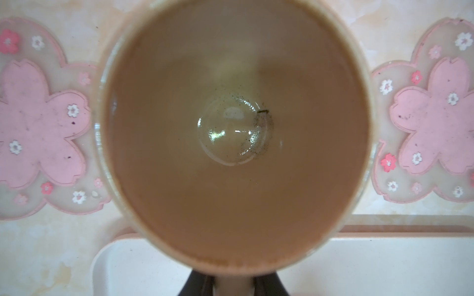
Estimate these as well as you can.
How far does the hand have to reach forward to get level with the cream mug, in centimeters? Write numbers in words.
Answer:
Six centimetres
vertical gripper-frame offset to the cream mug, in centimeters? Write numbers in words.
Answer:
Five centimetres up
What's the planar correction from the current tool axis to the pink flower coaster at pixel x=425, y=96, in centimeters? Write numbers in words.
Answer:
Seventeen centimetres to the right and six centimetres up
